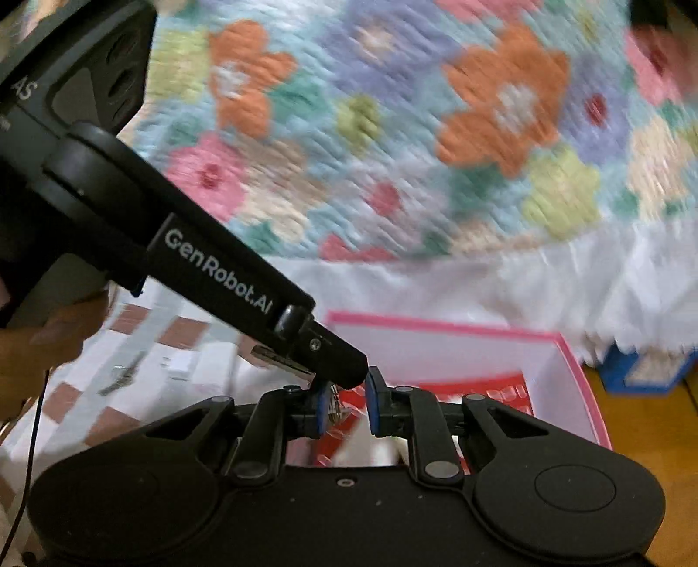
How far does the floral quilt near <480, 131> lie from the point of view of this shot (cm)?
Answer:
26.8 cm.
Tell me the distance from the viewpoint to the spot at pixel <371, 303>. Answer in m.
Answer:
The depth is 0.443 m.
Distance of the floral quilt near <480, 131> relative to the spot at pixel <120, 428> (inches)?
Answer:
Roughly 21.1 in in a straight line.
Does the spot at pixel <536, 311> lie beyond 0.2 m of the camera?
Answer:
yes
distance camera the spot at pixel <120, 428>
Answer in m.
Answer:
The depth is 0.322 m.
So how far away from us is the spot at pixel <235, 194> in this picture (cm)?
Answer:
It's about 46.2 cm away.
